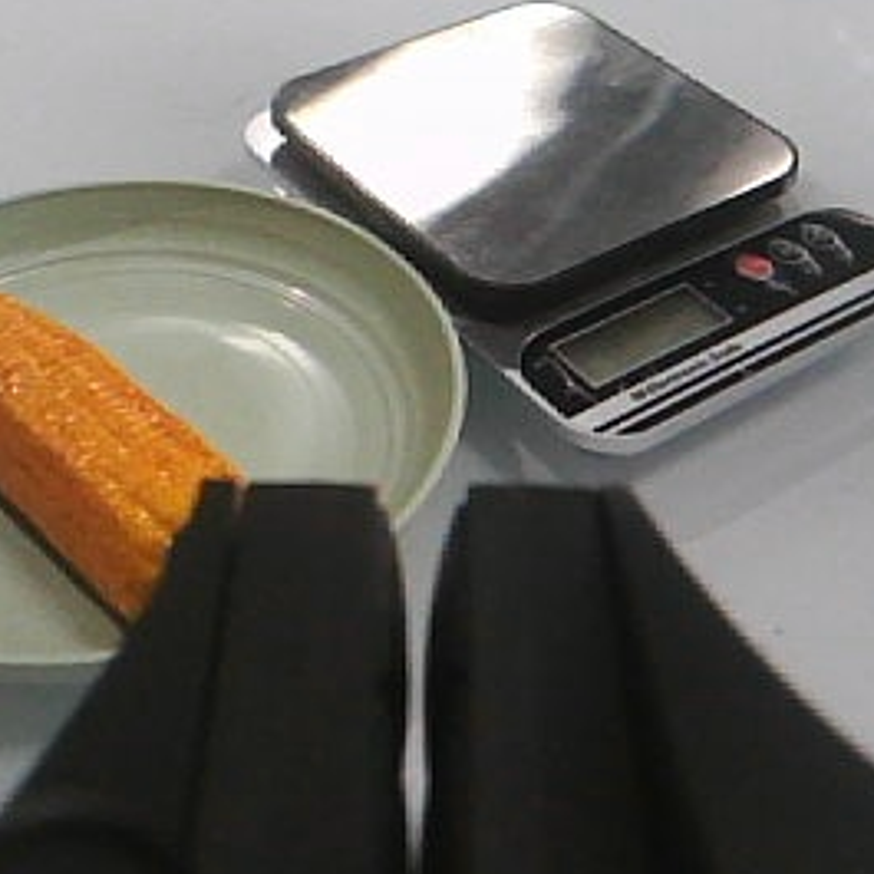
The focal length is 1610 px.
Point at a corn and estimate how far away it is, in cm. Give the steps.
Position in the image: (54, 423)
Edges: (4, 498), (118, 365)
Span in the image = sqrt((118 - 4)**2 + (498 - 365)**2) = 175 px
Actual span ~ 4.4 cm
Depth = focal length * actual span / span in the image = 1610 * 4.4 / 175 = 40.5 cm
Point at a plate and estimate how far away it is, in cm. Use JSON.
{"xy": [252, 308], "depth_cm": 50.1}
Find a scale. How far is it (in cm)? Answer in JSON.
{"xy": [601, 219], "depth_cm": 49.7}
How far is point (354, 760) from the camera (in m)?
0.084
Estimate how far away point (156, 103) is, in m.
0.624
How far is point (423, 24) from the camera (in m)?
0.679
